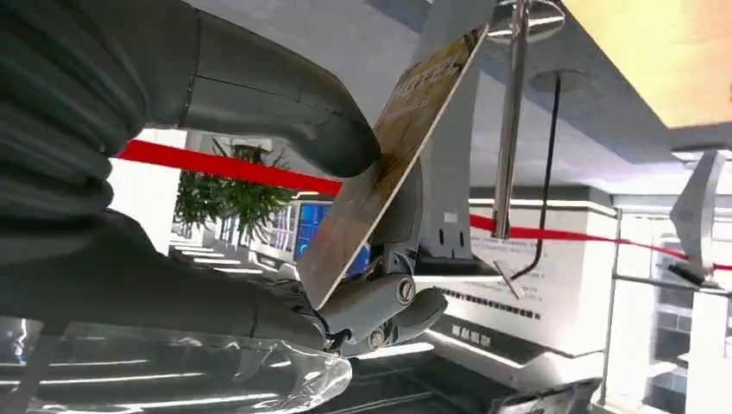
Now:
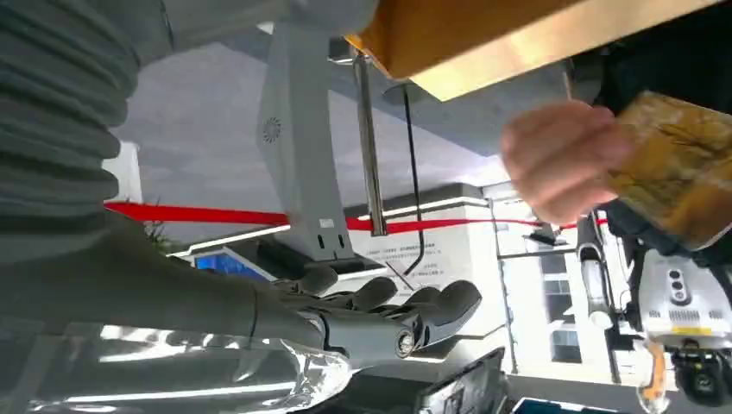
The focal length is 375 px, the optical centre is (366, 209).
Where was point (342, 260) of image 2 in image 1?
[458, 259]
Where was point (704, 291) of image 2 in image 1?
out of view
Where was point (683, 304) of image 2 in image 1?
out of view
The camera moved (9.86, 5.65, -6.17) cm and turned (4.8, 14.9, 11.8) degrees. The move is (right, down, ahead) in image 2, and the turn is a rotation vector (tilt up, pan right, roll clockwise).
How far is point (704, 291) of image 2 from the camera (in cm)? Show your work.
Same point in image 1: out of view, so can't triangulate
Depth ≈ 133.9 cm
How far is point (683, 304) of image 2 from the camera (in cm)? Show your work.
Same point in image 1: out of view, so can't triangulate
Depth ≈ 136.8 cm
